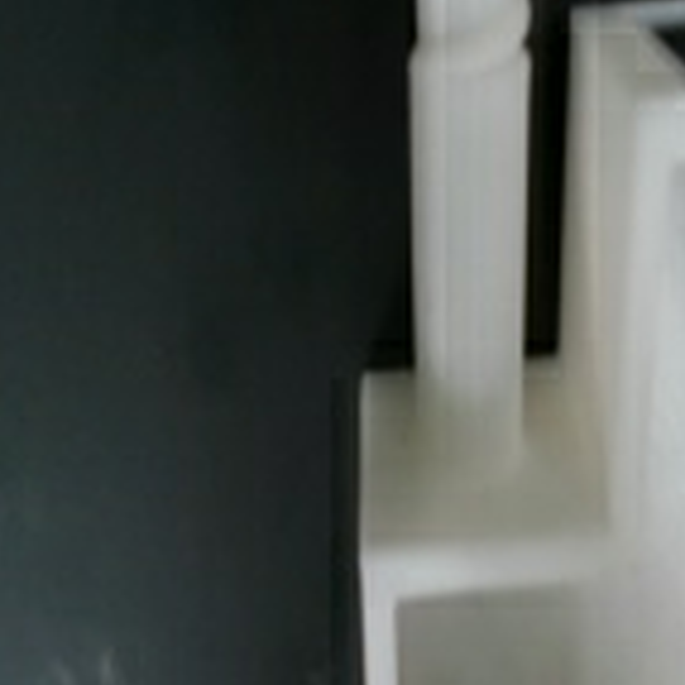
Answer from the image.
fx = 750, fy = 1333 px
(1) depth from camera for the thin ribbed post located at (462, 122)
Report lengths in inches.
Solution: 3.4in.
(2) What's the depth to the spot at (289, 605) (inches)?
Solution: 5.1in.
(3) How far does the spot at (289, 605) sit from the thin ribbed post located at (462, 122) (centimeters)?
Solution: 6.2cm.
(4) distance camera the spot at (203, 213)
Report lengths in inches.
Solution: 4.5in.
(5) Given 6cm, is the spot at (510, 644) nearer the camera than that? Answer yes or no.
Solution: No.
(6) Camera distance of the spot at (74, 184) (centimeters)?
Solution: 11.3cm.
